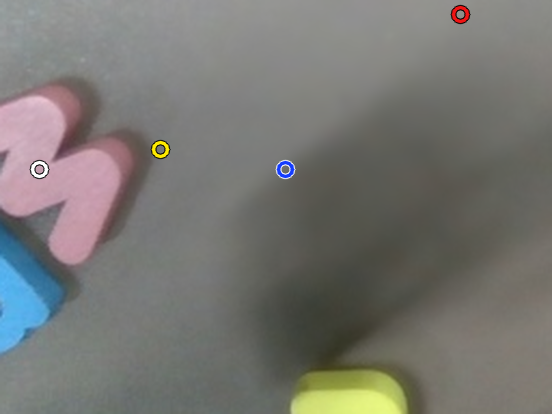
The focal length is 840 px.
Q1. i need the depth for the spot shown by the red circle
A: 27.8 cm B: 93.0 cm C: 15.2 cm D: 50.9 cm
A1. C

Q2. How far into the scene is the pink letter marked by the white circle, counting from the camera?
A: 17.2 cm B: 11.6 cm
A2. A

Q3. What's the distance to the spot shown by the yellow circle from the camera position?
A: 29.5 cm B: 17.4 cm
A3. B

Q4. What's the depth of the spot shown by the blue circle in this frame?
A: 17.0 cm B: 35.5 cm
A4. A

